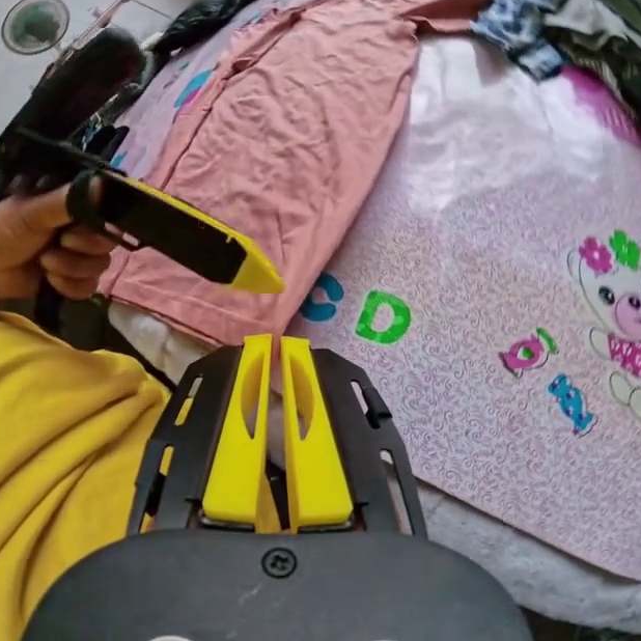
Report the depth value at point <271, 110>. 29.5 centimeters
If I'm looking through this camera, how far away is point <337, 497>? 6.0 centimeters
Between point <428, 193> and point <497, 336>, which is at greater depth? Point <428, 193>
Measure the straight-line distance from point <180, 304> to point <428, 193>. 24.1 centimeters
